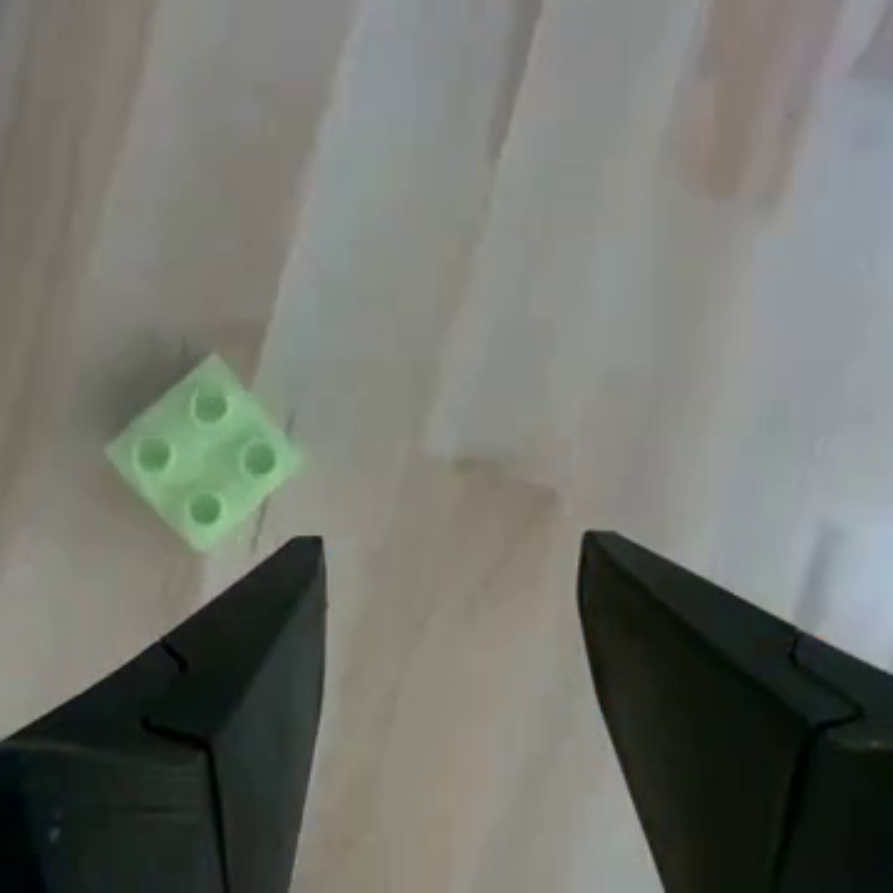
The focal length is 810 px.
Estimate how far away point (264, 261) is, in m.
0.199
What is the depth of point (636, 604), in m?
0.086
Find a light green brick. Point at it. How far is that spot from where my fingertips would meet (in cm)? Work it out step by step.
Where the fingertips would meet: at (472, 581), depth ≈ 10.9 cm
Light green brick: at (204, 447), depth ≈ 17.9 cm
Forward = object depth - fingertip depth = 17.9 - 10.9 = 7.0 cm
Right of the fingertips ≈ -5.2 cm
Down from the fingertips ≈ -1.8 cm
Distance = sqrt(forward^2 + right^2 + down^2) = sqrt(7.0^2 + (-5.2)^2 + (-1.8)^2) = 8.9 cm
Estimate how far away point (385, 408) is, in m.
0.210
